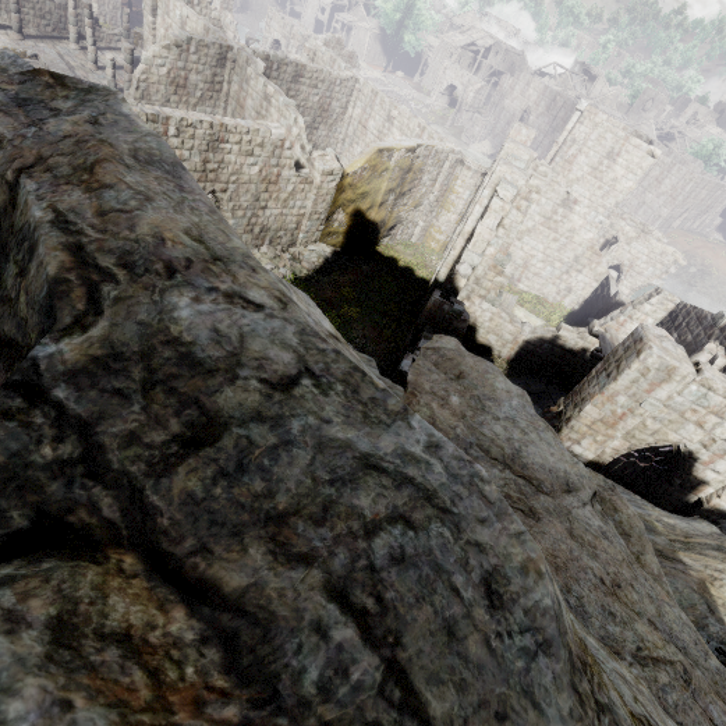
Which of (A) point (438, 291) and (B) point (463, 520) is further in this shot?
(A) point (438, 291)

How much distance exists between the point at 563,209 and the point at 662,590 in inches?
1077

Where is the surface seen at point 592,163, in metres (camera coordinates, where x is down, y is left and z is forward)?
(-13.01, -15.08, 29.69)

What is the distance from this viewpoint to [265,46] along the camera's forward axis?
172 feet

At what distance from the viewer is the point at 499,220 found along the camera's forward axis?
1788 cm

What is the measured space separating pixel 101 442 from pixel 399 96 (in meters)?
71.2

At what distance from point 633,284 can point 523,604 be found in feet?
124

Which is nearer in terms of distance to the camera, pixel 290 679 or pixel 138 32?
pixel 290 679

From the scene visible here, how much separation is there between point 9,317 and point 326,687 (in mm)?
1629

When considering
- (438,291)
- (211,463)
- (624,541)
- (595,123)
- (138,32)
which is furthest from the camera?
(138,32)

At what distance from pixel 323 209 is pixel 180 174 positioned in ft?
74.7

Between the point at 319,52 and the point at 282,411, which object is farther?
the point at 319,52

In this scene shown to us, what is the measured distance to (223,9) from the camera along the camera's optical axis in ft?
135

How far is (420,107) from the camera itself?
7237cm

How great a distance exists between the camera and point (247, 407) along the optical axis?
53.5 inches

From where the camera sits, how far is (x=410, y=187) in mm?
27065

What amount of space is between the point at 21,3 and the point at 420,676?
48.7 meters

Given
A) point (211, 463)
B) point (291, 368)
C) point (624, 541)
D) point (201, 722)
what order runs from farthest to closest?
point (624, 541)
point (291, 368)
point (211, 463)
point (201, 722)

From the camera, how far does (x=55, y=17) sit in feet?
115

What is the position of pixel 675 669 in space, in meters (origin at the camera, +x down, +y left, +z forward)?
(2.34, -2.37, 3.27)

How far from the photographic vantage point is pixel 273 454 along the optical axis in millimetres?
1291

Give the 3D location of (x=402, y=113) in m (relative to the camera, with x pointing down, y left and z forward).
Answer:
(-16.08, -2.53, 29.59)

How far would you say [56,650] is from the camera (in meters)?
0.76
